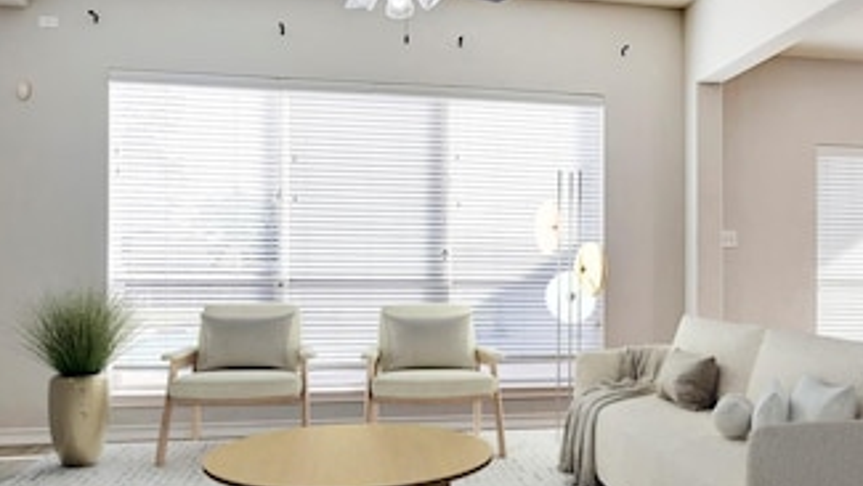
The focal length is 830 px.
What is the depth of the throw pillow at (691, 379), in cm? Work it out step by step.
Endpoints: (656, 380), (719, 380)
Physical span ~ 29.1 cm
Span in pixels = 719 - 656 = 63 px
Depth = focal length * physical span / span in pixels = 830 * 29.1 / 63 = 383.4 cm
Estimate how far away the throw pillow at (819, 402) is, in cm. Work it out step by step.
Endpoints: (789, 399), (857, 399)
Physical span ~ 22.4 cm
Span in pixels = 857 - 789 = 68 px
Depth = focal length * physical span / span in pixels = 830 * 22.4 / 68 = 273.4 cm
